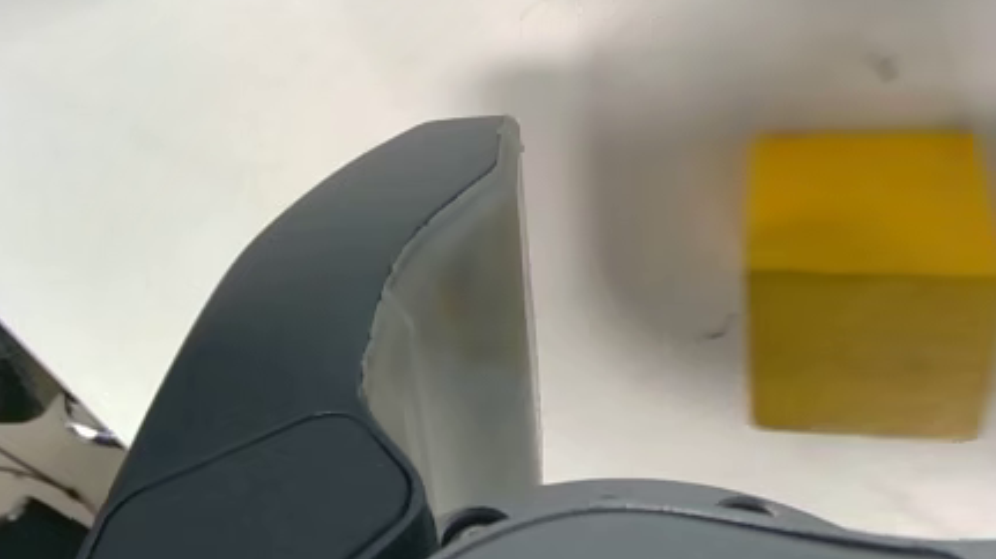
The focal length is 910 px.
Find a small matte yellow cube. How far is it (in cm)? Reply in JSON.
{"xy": [876, 252], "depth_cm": 14.3}
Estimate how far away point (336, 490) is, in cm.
7.0
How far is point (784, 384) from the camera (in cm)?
15.7
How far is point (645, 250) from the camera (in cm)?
20.0
